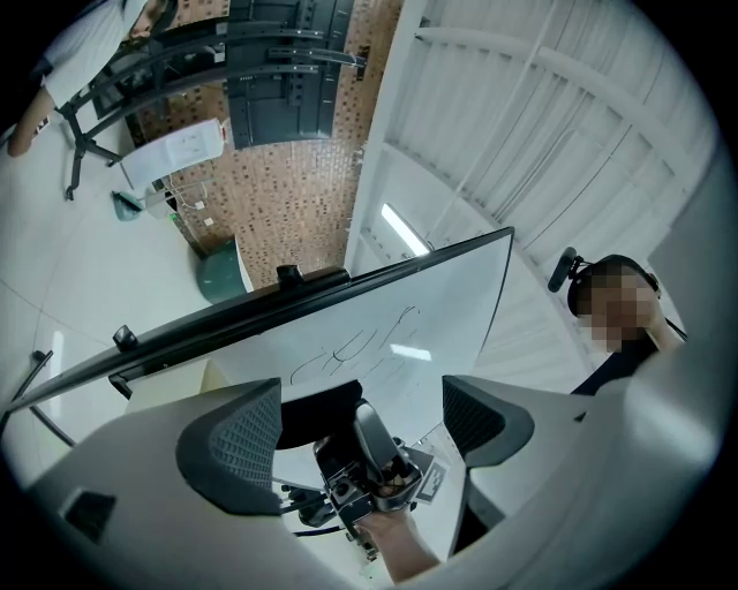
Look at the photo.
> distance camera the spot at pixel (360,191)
247 cm
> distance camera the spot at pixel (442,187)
156 cm
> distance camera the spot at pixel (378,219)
306 cm
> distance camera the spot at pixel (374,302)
23 cm
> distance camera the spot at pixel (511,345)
159 cm
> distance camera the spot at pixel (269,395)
9 cm
